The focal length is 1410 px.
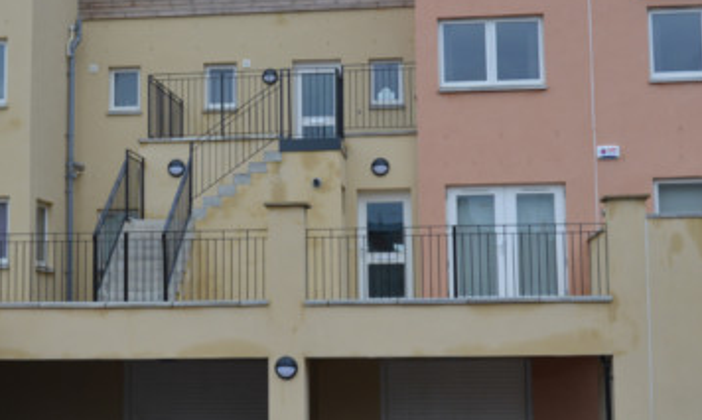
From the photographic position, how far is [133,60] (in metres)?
23.3

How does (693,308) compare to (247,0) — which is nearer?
(693,308)

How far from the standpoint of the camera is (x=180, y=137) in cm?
2283

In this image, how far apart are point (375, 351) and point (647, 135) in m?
5.62

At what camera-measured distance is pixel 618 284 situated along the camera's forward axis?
17.5 metres

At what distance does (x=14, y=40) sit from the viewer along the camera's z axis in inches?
837

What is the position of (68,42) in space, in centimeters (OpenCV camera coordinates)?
(-470, -279, 2308)

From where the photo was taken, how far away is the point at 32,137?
21.3 m

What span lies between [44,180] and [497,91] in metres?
7.19

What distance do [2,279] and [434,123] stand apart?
6902 millimetres

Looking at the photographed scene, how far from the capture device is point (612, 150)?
20.3 meters

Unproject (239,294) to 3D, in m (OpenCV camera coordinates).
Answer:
(-1.60, 1.22, 20.18)

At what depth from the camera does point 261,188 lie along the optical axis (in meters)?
20.3

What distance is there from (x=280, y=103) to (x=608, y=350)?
7.36 meters

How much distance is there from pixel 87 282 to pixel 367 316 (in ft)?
22.6

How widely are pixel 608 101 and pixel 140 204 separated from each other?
7.28 meters

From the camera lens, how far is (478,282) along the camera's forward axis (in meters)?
20.0

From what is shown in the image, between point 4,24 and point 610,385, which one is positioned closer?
point 610,385

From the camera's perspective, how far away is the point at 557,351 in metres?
17.5

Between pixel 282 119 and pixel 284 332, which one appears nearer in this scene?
pixel 284 332

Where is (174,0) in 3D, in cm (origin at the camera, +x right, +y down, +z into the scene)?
(-297, -352, 2345)
